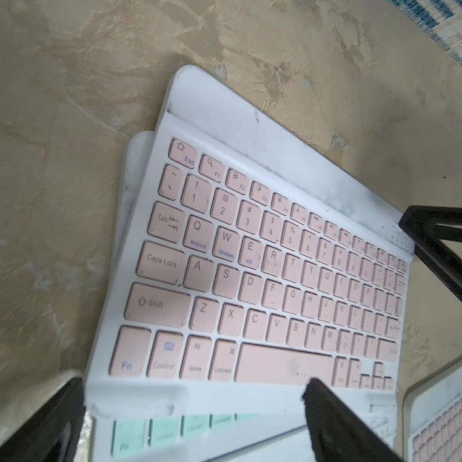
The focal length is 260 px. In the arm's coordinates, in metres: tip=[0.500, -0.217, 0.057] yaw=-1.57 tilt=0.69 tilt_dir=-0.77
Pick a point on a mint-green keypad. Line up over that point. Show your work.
Mint-green keypad: at (161, 431)
Going straight down, the gripper lands at: (173, 345)
Gap right in the image ≈ -0.004 m
Gap up in the image ≈ -0.037 m
Image right, in the arm's axes = (cos(yaw), sin(yaw)) = (cos(-1.57), sin(-1.57)) = (0.001, -1.000)
Image up, in the arm's axes = (-sin(yaw), cos(yaw)) = (1.000, 0.001)
Move = gap right * image right + gap up * image up = -0.004 * (0.001, -1.000) + (-0.037) * (1.000, 0.001) = (-0.037, 0.004) m
New position = tip + move = (0.500, -0.217) + (-0.037, 0.004) = (0.463, -0.213) m
Distance to move = sqrt((-0.037)^2 + 0.004^2) = 0.037 m
Lined up to begin with (within 0.02 m)? 0.037 >= 0.02, so no
